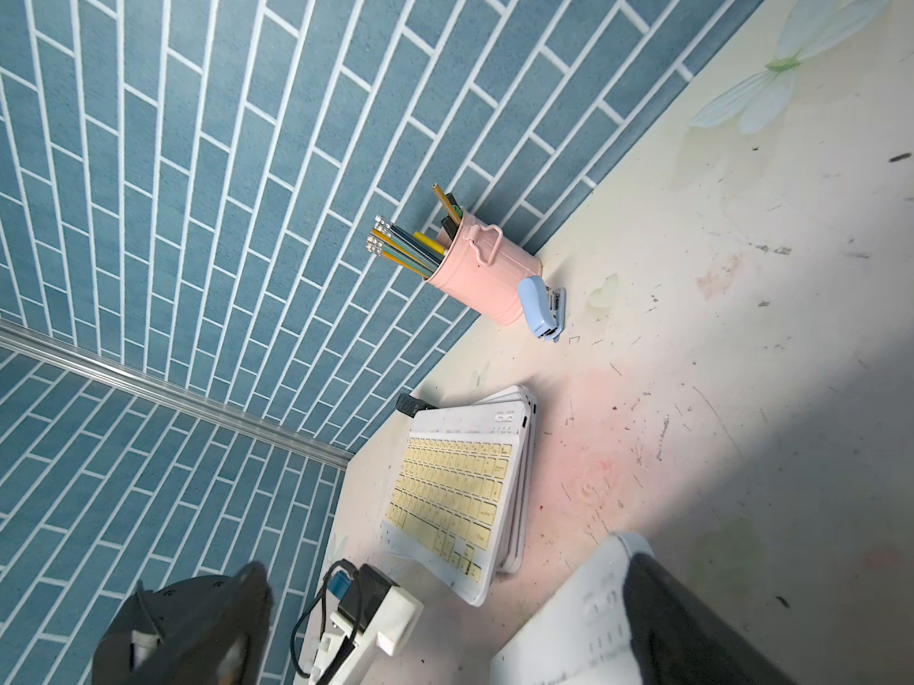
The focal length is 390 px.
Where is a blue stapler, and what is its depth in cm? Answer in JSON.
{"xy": [541, 299], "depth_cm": 38.0}
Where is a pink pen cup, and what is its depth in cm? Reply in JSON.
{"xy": [483, 268], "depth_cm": 43.9}
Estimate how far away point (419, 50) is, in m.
0.39
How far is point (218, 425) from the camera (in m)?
0.86
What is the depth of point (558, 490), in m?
0.30
